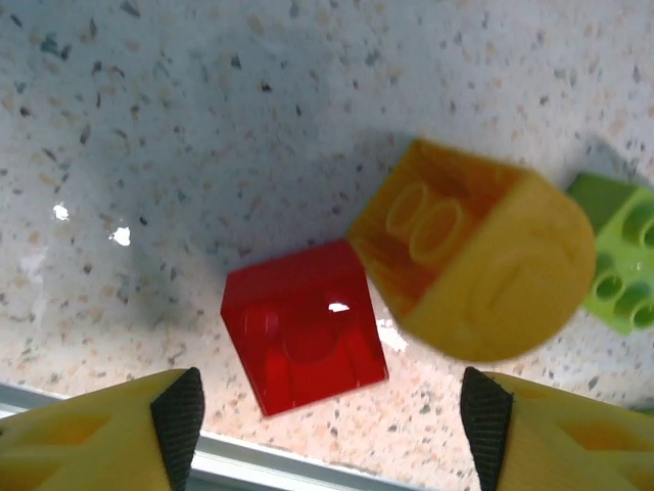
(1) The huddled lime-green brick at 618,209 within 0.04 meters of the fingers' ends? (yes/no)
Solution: no
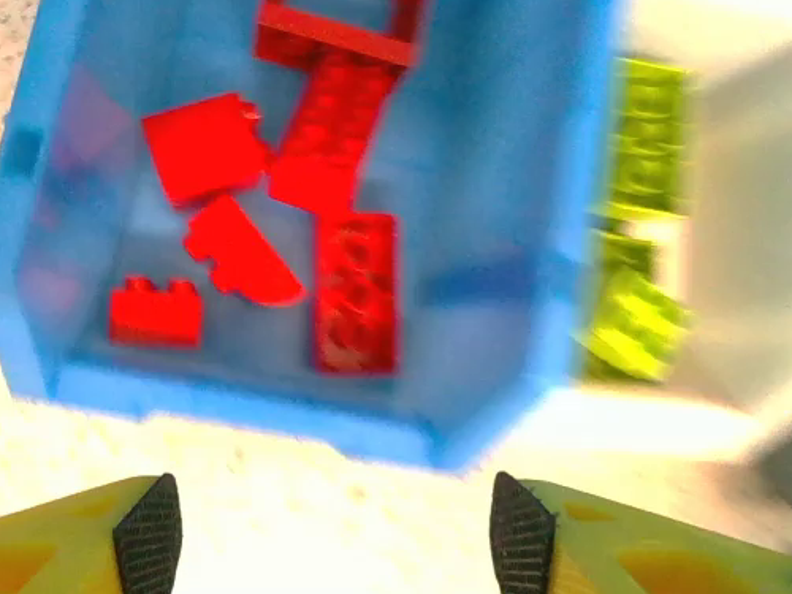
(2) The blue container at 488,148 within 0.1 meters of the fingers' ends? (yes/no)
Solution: no
